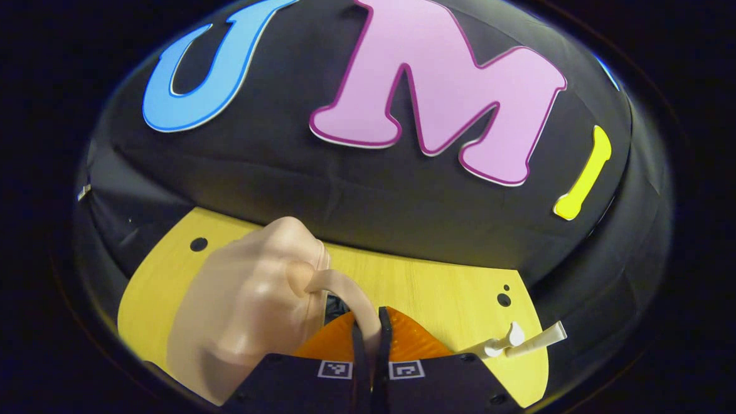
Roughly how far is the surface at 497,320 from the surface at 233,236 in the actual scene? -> Approximately 78 cm.
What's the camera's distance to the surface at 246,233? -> That's 50 cm.
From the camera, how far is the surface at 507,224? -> About 37 cm.
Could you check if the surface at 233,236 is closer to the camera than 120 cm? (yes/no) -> yes
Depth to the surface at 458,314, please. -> 40 cm or so.
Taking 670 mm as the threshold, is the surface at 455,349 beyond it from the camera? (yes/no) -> no
